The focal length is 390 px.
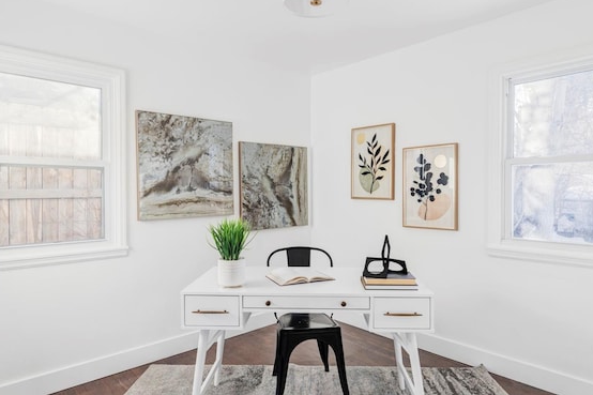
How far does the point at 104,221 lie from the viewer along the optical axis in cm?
292

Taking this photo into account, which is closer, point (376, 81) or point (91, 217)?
point (91, 217)

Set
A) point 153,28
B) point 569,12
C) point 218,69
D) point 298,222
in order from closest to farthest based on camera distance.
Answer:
point 569,12, point 153,28, point 218,69, point 298,222

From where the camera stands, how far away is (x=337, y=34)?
3.06m

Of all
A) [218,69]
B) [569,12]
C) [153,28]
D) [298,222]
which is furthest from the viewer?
[298,222]

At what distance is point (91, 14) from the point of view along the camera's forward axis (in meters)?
2.72

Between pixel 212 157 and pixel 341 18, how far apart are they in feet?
5.08

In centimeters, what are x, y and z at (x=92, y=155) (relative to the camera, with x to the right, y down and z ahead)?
(-150, -31, 285)

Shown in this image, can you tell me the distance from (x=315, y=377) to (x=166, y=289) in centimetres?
138

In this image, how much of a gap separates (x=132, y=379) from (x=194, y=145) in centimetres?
184

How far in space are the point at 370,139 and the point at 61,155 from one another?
2.54 metres

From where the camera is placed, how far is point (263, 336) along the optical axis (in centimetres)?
361

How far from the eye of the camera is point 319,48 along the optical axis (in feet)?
11.0

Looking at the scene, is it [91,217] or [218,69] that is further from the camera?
[218,69]

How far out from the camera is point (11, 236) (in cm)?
251

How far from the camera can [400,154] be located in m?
3.42

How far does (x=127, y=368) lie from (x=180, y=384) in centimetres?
55

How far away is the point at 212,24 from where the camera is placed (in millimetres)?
2857

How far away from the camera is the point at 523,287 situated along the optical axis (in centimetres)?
269

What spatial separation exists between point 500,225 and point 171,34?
2.90 metres

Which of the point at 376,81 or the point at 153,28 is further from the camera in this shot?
the point at 376,81

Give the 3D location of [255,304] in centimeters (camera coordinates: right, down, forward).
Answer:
(-22, 56, 203)

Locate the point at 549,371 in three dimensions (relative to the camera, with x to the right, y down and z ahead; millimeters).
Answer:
(1687, 1162, 2563)
